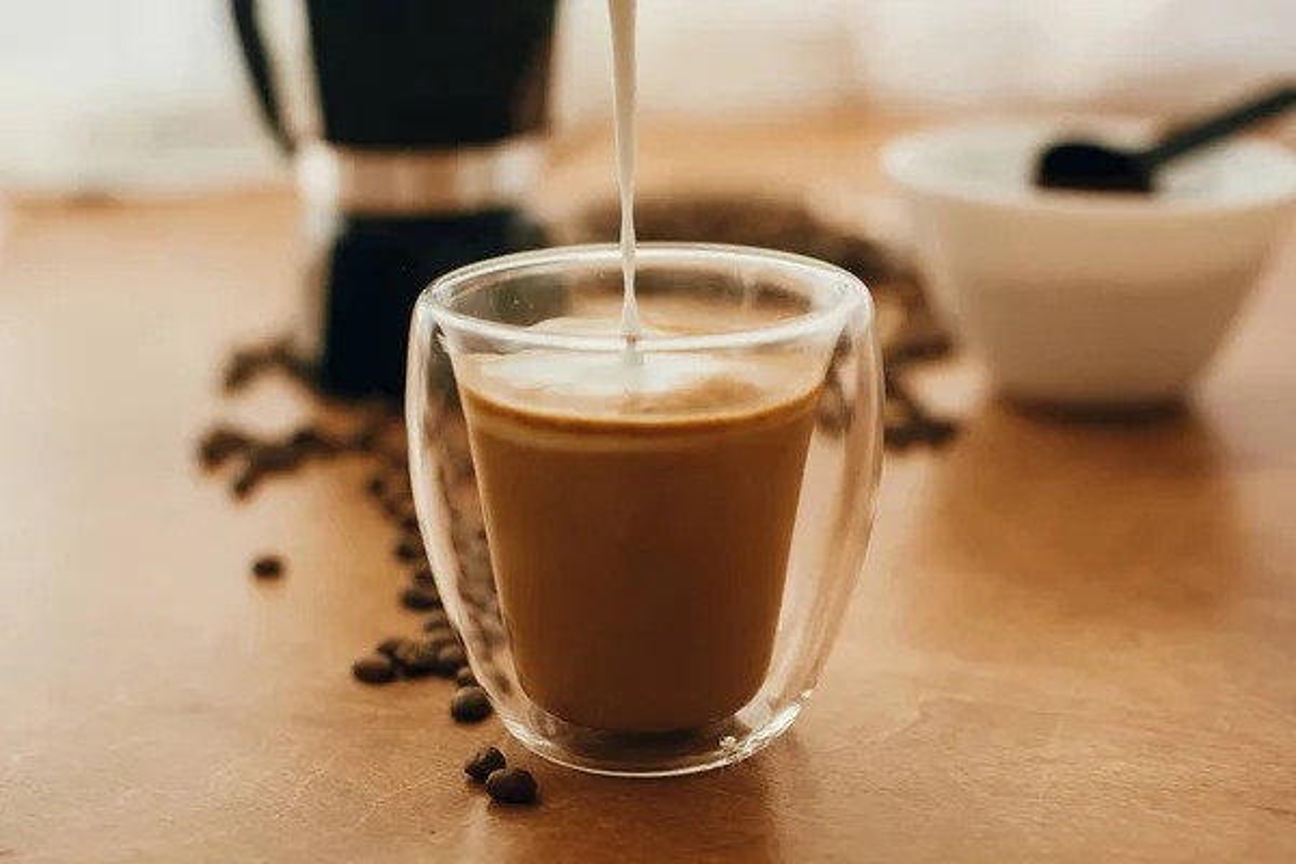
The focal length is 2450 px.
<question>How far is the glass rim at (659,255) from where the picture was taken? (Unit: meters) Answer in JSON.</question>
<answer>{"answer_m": 0.476}</answer>
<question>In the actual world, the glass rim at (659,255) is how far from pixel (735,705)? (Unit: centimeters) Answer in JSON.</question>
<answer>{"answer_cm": 8.8}</answer>
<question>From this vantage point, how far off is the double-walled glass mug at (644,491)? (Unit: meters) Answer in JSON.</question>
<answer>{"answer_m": 0.431}</answer>
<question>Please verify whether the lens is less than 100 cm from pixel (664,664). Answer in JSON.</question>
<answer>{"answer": true}</answer>
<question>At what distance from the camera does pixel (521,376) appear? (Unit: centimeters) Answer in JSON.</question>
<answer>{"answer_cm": 43.4}</answer>
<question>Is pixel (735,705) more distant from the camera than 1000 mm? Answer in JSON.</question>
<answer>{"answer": false}</answer>
